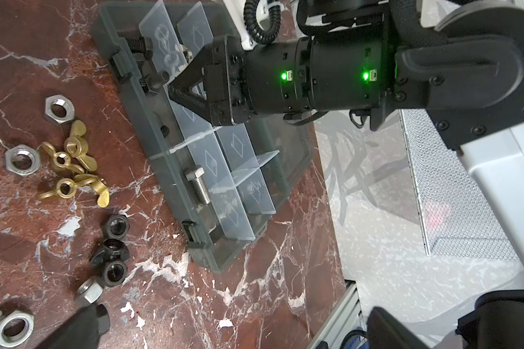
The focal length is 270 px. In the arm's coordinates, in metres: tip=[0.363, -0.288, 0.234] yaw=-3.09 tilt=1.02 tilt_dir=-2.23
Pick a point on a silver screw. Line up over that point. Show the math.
Silver screw: pixel (200, 183)
Going straight down, the gripper lands at: (53, 274)
Error right in the picture ≈ 0.153 m
Error up in the picture ≈ 0.097 m
Picture right, in the arm's axes = (cos(yaw), sin(yaw)) = (cos(-3.09), sin(-3.09)) = (-0.999, -0.052)
Picture up, in the arm's axes = (-sin(yaw), cos(yaw)) = (0.052, -0.999)
Move = error right · picture right + error up · picture up = 0.153 · (-0.999, -0.052) + 0.097 · (0.052, -0.999) = (-0.148, -0.105) m
Goal = tip + move = (0.363, -0.288) + (-0.148, -0.105) = (0.215, -0.393) m
Length of the move = √((-0.148)² + (-0.105)²) = 0.181 m
Lined up before moving (within 0.02 m)? 0.181 ≥ 0.02, so no
